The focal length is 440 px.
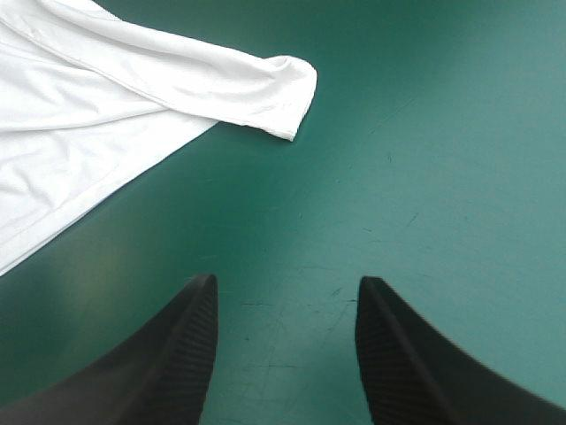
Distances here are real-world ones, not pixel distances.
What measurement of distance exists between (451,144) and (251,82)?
18.3 centimetres

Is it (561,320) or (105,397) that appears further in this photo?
(561,320)

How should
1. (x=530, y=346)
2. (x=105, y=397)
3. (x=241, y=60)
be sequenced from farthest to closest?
1. (x=241, y=60)
2. (x=530, y=346)
3. (x=105, y=397)

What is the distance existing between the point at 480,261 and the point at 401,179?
8.4 centimetres

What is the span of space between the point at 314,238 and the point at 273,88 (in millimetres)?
145

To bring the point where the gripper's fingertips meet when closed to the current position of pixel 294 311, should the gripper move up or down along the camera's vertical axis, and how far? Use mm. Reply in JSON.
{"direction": "down", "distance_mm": 57}

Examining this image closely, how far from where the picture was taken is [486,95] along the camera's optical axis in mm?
373

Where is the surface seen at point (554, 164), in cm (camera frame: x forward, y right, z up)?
(34.2, 21.1, 2.2)

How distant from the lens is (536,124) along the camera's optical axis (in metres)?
0.357

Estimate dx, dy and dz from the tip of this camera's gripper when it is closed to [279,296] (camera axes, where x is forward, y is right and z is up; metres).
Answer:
(0.209, -0.004, -0.047)

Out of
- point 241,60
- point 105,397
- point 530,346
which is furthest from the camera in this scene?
point 241,60

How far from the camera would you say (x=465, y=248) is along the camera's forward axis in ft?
1.073

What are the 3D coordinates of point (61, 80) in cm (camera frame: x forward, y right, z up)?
(43.4, -21.7, 11.0)

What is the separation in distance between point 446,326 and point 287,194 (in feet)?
0.502

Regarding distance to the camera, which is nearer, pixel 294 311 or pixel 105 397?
pixel 105 397

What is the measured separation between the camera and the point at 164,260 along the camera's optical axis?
353 millimetres

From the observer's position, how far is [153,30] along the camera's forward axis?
0.425 meters

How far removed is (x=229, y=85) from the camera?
40.7 centimetres

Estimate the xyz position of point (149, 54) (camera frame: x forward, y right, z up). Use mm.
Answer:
(424, -127, 133)

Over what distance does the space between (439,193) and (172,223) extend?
0.716 feet

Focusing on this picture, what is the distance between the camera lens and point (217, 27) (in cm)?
43.8

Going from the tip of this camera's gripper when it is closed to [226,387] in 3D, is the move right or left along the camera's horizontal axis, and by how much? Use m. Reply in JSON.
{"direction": "left", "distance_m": 0.041}

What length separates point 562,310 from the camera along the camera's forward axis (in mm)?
303

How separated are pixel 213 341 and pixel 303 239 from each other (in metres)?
0.232

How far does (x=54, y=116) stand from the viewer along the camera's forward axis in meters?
0.419

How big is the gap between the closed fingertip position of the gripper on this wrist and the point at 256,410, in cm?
21.8

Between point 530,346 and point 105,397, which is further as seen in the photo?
point 530,346
